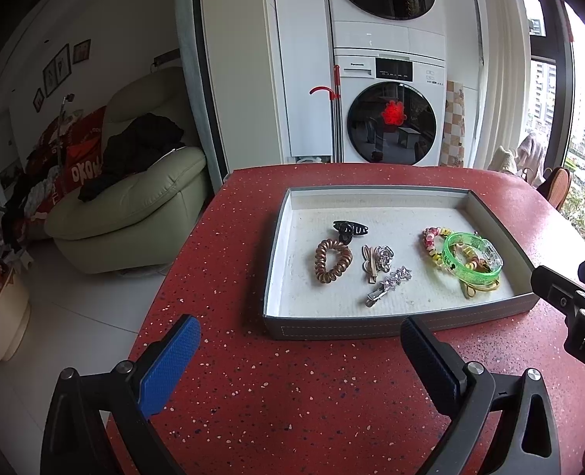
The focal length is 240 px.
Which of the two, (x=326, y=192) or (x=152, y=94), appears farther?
(x=152, y=94)

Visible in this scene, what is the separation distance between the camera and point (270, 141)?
0.95 m

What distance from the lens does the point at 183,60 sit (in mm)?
746

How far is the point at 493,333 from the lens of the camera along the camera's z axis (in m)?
0.15

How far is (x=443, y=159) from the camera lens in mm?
1190

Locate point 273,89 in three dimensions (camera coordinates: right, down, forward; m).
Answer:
(-0.078, -0.583, 0.812)

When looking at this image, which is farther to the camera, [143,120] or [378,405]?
[143,120]

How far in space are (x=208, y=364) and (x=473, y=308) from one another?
0.23 m

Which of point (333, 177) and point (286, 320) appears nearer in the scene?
point (286, 320)

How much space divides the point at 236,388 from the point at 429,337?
15.2 cm

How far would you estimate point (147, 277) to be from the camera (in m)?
1.07

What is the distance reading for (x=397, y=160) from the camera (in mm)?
1193

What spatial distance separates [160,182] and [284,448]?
2.824 ft

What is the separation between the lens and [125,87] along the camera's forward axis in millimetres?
1066

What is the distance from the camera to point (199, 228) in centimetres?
34.8

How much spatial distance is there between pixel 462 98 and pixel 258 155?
1.19 m

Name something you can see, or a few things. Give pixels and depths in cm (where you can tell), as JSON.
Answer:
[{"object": "pink-yellow coil tie", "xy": [431, 240]}, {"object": "cream sofa", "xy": [122, 211], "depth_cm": 77.3}, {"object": "red speckled table", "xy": [297, 409], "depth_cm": 14.3}, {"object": "green bangle", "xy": [474, 259]}, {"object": "brown coil tie", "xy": [332, 261]}, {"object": "grey tray", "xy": [394, 325], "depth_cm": 16.6}]

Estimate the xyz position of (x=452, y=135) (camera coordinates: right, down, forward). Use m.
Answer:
(0.919, -0.610, 1.079)
